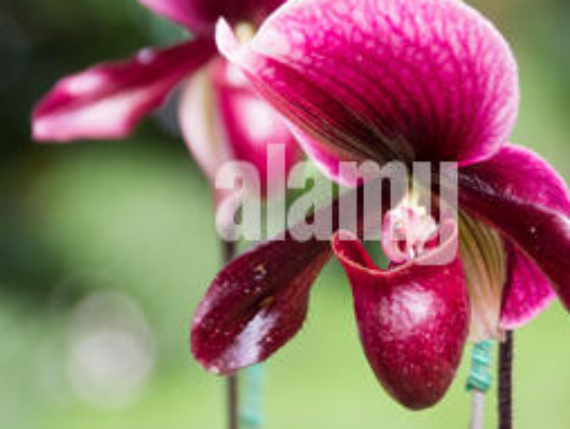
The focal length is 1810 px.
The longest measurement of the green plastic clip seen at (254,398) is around 16 mm.
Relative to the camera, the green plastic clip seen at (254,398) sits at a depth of 452 mm.
